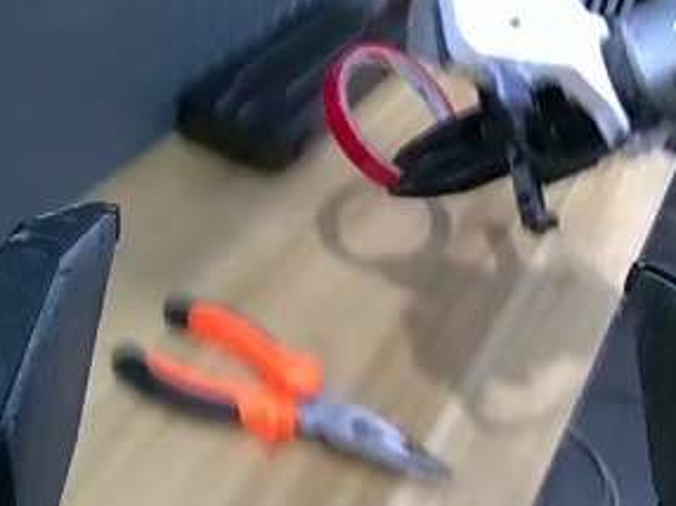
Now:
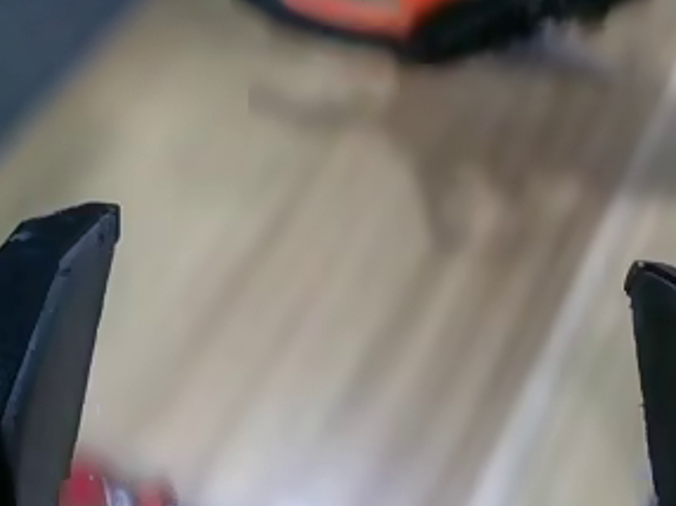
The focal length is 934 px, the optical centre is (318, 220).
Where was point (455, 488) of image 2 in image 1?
out of view
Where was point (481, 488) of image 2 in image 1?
out of view
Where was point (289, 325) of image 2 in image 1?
out of view
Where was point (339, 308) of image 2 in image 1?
out of view
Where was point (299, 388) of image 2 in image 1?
out of view
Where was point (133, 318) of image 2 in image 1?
out of view
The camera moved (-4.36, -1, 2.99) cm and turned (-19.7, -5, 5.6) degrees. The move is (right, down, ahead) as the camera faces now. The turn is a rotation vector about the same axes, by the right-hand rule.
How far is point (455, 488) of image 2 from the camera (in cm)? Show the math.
Same point in image 1: out of view, so can't triangulate
Depth ≈ 30.9 cm
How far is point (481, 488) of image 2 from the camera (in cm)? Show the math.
Same point in image 1: out of view, so can't triangulate
Depth ≈ 30.8 cm
